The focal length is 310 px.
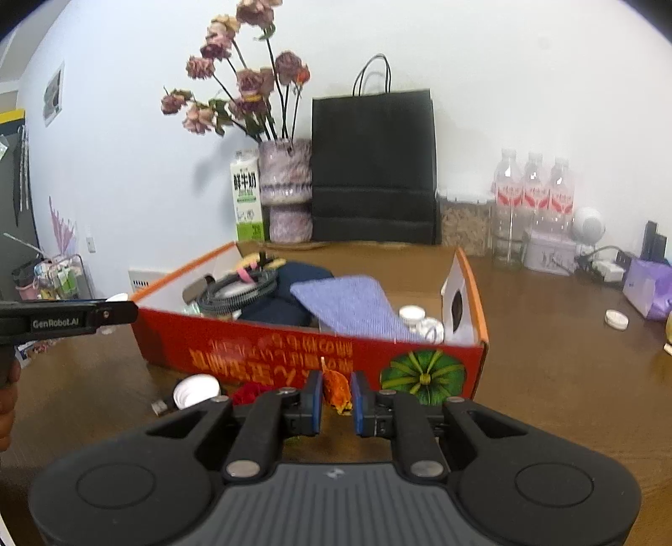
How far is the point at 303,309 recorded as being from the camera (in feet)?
1.016

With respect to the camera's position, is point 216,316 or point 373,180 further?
point 373,180

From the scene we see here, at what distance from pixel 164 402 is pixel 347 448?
0.166 m

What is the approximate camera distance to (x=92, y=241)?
1.254m

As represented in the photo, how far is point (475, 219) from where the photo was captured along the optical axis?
21.38 inches

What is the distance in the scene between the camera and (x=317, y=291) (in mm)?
303

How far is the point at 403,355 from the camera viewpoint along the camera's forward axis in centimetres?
19.9

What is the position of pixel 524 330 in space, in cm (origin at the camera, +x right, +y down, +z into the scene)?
(22.2, 3.2, 32.4)

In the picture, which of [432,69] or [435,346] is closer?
[435,346]

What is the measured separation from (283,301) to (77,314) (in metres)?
0.196

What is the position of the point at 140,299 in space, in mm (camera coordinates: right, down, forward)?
(-211, -5, 287)

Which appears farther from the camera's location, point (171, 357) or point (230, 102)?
point (230, 102)

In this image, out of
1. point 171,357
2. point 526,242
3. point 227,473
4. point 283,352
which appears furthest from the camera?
point 526,242

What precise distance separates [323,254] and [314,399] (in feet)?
1.129

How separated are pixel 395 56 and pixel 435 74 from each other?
0.102 meters

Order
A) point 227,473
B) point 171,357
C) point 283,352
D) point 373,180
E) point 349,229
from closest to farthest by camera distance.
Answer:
point 227,473 < point 283,352 < point 171,357 < point 373,180 < point 349,229

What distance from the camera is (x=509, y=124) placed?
517mm

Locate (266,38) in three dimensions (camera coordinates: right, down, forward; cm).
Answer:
(-12.8, -47.4, 39.9)

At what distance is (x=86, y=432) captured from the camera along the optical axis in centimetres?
19.7

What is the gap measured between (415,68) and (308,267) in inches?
21.76

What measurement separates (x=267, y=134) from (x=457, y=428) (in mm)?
690

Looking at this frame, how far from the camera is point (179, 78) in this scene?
724mm

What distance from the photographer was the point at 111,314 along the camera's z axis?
170 mm
